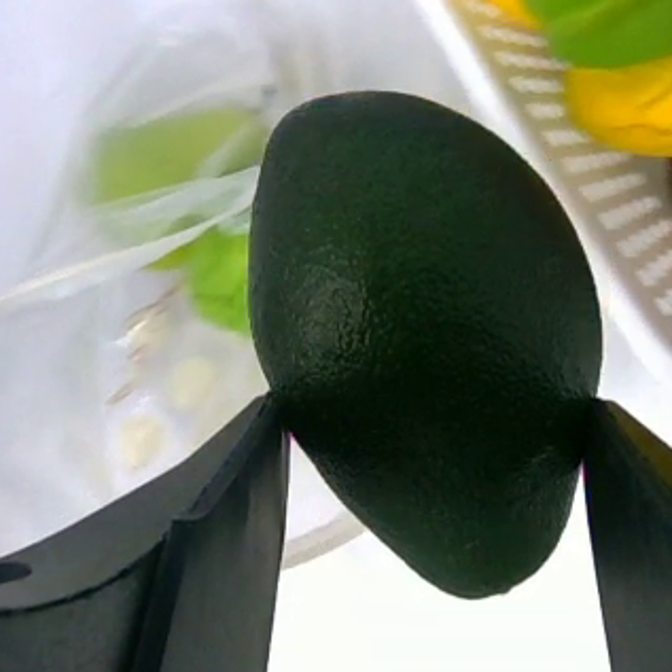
- length of the dark green avocado at 427,329: 78 mm
- the dark green avocado at 427,329 aperture needed: 56 mm
